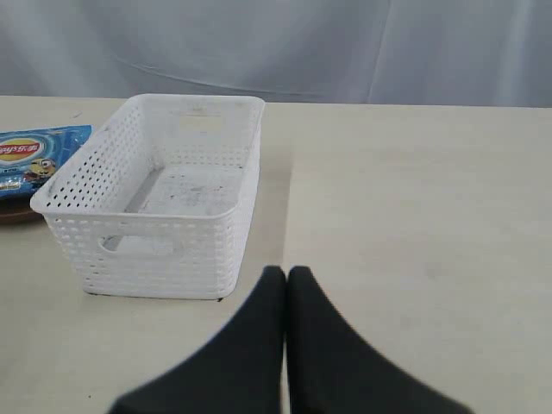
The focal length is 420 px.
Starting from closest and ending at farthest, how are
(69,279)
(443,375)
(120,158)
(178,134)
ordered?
(443,375) → (69,279) → (120,158) → (178,134)

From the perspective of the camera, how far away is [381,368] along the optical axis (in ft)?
0.224

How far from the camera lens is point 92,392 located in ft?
0.936

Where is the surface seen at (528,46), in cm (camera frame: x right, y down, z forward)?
(48.4, -27.6, 82.1)

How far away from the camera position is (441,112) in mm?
636

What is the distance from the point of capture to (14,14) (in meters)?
0.958

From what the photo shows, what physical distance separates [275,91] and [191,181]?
0.560 meters

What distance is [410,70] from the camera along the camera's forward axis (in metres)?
0.890

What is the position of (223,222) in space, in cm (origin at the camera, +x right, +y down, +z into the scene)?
(-3.6, 2.2, 29.4)

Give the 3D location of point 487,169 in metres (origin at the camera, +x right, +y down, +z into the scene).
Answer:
(0.251, -0.025, 0.507)

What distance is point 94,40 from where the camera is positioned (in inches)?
38.98

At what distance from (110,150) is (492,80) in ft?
2.546

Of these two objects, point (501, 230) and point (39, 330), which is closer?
point (39, 330)

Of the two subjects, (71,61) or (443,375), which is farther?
(71,61)

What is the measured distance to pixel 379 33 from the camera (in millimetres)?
861

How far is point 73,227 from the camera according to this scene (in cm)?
29.9

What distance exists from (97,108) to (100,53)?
1.356ft

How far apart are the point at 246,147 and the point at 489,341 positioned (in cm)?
30.4

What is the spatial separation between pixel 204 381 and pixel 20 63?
1181 millimetres

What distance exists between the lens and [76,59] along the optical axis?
3.352 ft

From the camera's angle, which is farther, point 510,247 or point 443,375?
point 510,247

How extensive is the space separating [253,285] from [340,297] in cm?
7.3

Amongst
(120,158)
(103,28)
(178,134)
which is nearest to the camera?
(120,158)
